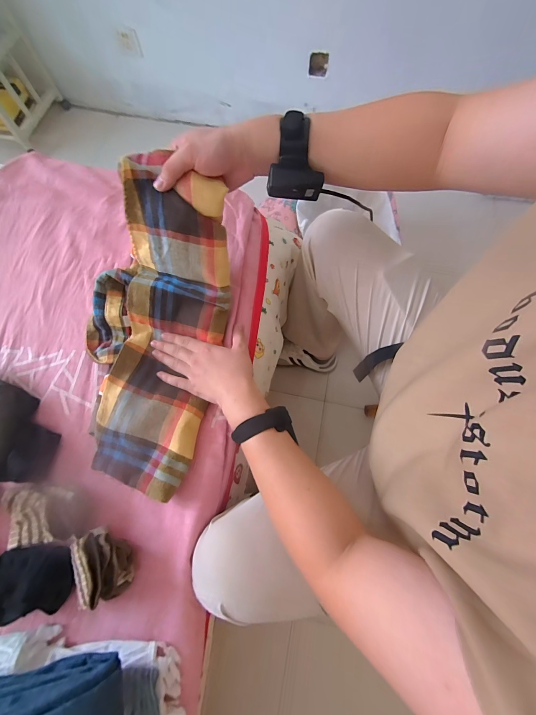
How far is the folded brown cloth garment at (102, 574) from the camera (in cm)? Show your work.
Edges: (94, 529), (93, 609)
Actual size: about 10.8 cm
Size in pixels = sqrt((94 - 93)^2 + (609 - 529)^2) = 80 px
Focal length: about 290 px
Distance = focal length * actual size / size in pixels = 290 * 10.8 / 80 = 39.1 cm
